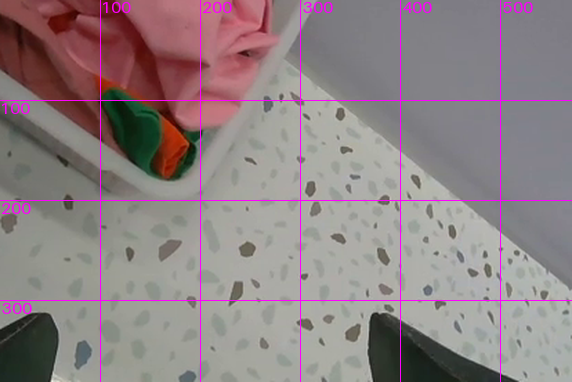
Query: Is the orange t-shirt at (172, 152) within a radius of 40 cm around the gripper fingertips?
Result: yep
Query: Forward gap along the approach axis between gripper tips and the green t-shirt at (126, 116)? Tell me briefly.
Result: Still 20.1 cm.
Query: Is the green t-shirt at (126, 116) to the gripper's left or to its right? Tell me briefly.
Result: My answer: left.
